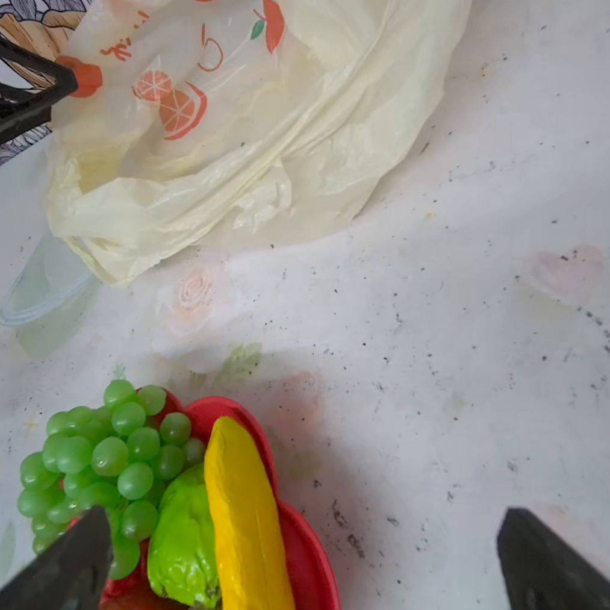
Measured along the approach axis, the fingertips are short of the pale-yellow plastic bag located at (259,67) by 41.3 cm.
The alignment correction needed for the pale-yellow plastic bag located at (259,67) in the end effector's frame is 4.3 cm to the left and 10.1 cm up.
